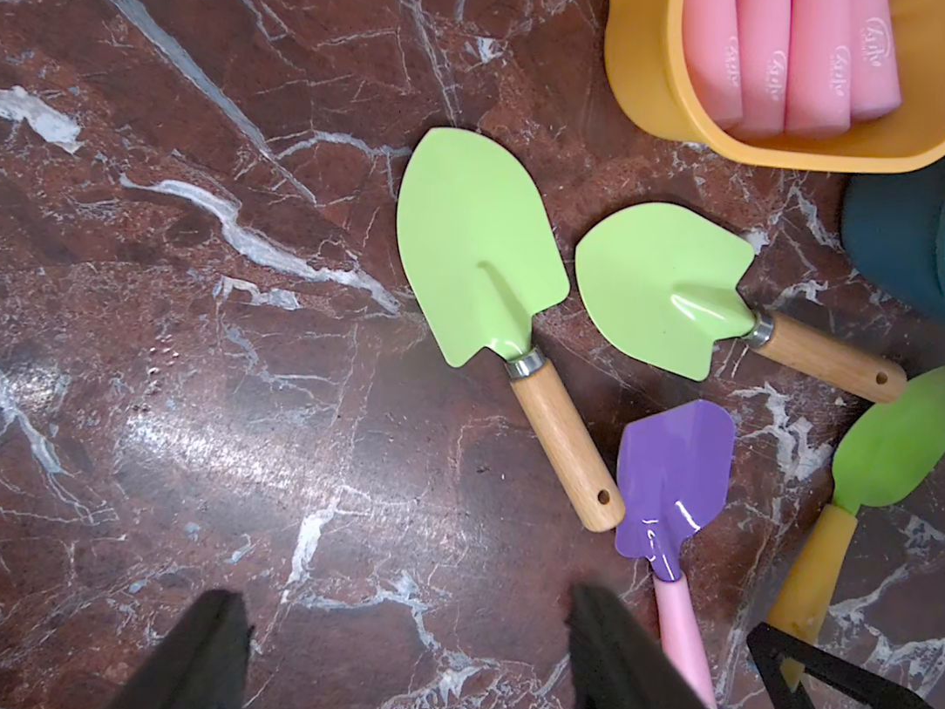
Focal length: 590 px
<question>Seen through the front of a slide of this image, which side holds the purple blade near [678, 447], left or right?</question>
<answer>right</answer>
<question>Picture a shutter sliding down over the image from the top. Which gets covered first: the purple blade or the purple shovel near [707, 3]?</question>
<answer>the purple shovel</answer>
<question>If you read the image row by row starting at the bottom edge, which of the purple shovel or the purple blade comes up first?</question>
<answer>the purple blade</answer>
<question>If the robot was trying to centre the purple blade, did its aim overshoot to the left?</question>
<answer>yes</answer>
